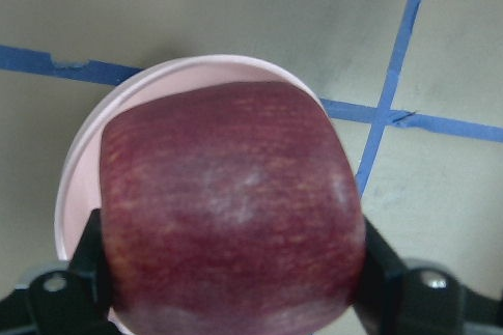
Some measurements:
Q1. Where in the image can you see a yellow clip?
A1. I don't see the yellow clip anywhere in the frame.

